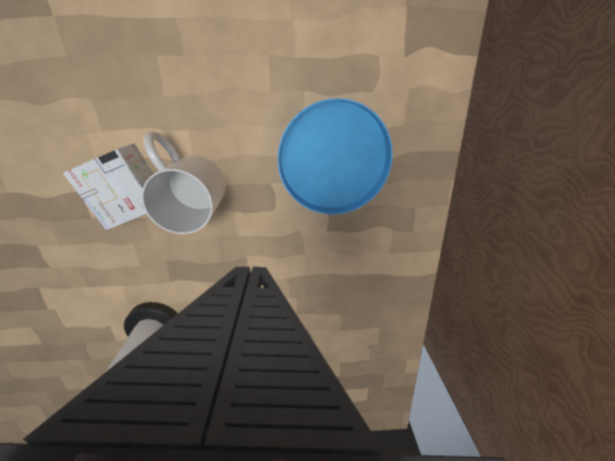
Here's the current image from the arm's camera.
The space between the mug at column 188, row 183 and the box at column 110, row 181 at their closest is 0.9 cm.
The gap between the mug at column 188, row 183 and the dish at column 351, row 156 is 7.7 cm.
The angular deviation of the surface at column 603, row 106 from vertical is 0 degrees.
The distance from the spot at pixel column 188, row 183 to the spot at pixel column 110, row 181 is 8.9 cm.
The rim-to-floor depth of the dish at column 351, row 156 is 1.9 cm.
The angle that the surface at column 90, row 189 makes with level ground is 0 degrees.
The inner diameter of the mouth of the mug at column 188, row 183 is 7.4 cm.
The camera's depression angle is 65 degrees.
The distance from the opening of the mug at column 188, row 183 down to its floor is 7.5 cm.
